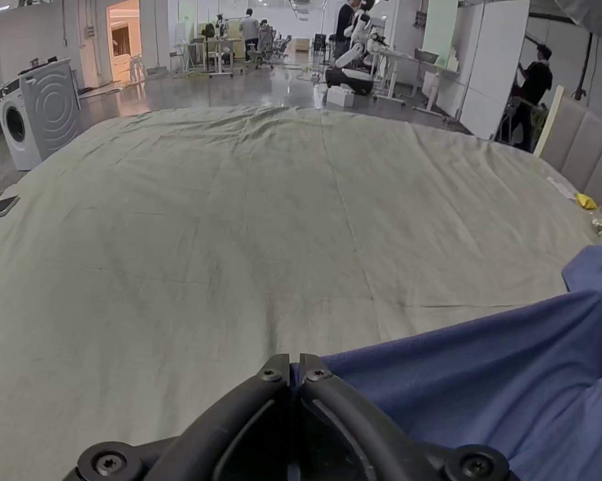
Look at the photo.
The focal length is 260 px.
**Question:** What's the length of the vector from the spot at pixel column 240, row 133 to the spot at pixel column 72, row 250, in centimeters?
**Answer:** 46.7

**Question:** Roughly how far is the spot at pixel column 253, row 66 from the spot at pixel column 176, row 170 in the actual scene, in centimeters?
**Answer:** 614.6

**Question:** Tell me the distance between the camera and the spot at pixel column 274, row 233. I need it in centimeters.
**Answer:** 34.1

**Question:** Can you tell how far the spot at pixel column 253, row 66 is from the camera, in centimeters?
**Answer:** 514.0

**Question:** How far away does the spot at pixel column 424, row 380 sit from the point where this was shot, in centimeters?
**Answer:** 14.3

